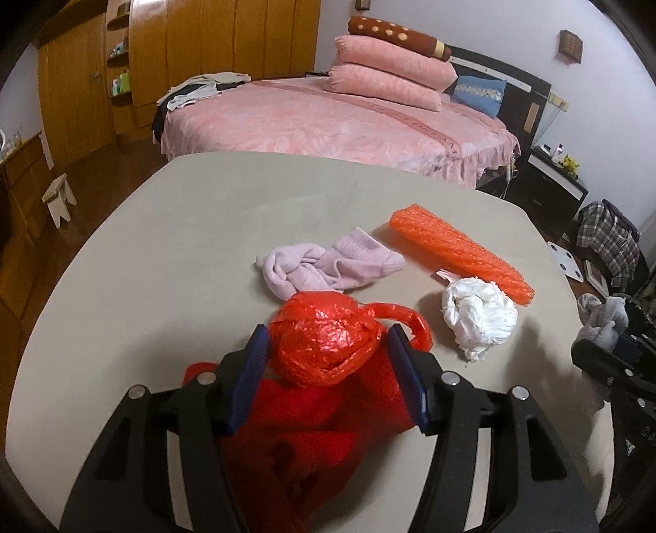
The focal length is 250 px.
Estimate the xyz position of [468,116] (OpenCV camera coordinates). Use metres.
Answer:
(0.900, -1.000, 1.240)

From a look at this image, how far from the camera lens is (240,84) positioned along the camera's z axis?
124.8cm

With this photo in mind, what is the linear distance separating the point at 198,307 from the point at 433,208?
0.838 ft

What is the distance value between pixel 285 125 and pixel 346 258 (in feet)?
1.81

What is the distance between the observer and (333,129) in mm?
573

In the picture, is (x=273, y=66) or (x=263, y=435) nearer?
(x=263, y=435)

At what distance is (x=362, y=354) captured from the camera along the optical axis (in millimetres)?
106

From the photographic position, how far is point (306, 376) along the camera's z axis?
99 millimetres

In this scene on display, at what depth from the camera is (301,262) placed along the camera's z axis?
0.15 m

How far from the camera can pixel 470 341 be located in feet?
0.43

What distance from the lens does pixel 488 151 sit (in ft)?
3.03

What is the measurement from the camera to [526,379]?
13.2 centimetres

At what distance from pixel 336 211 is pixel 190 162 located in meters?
0.24

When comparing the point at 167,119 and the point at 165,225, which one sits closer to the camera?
the point at 165,225

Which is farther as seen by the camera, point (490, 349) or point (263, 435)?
point (490, 349)

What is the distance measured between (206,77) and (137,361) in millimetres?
1717

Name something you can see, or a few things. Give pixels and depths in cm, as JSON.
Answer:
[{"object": "crumpled red plastic bag", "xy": [323, 340], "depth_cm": 10.3}, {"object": "white crumpled bag", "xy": [477, 315], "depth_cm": 13.0}, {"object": "red cloth", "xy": [308, 434], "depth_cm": 9.1}, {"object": "pink sock", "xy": [332, 262], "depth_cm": 15.0}, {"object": "orange bubble-wrap sheet", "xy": [458, 254], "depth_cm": 17.2}, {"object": "beige table", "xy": [184, 254], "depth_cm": 18.4}]

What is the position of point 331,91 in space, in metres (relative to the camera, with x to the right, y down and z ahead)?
(0.005, -0.911, 1.062)
